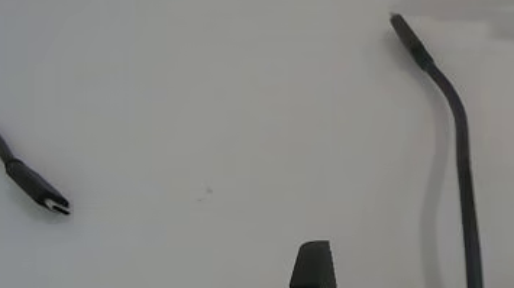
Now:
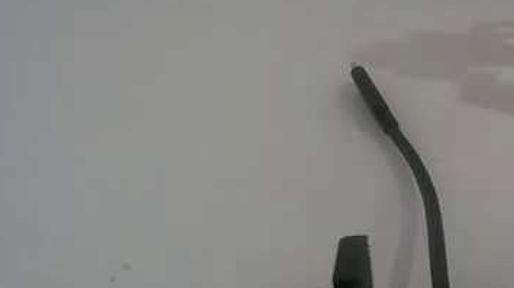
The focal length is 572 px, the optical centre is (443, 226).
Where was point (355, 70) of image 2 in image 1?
[393, 18]
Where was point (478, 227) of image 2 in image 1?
[511, 143]
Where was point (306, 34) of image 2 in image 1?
out of view
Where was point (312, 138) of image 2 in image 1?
[361, 80]
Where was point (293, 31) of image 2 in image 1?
out of view
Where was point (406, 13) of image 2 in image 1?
out of view
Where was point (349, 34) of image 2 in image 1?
out of view
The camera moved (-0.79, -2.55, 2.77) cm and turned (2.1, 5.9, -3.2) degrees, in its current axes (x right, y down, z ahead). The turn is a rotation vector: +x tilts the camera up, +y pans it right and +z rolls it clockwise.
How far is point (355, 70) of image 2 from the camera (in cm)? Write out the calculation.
In image 1: (393, 18)
Lens distortion: small
With the camera's turn undone = (393, 18) rotated by (-2.1, -5.9, 3.2) degrees = (345, 35)
Disparity in y = 35 - 70 = -35 px
Pixels from centre = 35 - 226 = -191 px
Depth = (focal length * move down - pixels from centre * move ahead) / disparity = (572 * (-2.55) - (-191) * 2.77) / (-35) = (-1458.6 - (-529.07)) / (-35) = -929.53 / (-35) = 26.6 cm
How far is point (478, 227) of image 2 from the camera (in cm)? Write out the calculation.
In image 1: (511, 143)
Lens distortion: small
With the camera's turn undone = (511, 143) rotated by (-2.1, -5.9, 3.2) degrees = (456, 167)
Disparity in y = 167 - 227 = -60 px
Pixels from centre = 167 - 226 = -59 px
Depth = (focal length * move down - pixels from centre * move ahead) / disparity = (572 * (-2.55) - (-59) * 2.77) / (-60) = (-1458.6 - (-163.43)) / (-60) = -1295.17 / (-60) = 21.6 cm
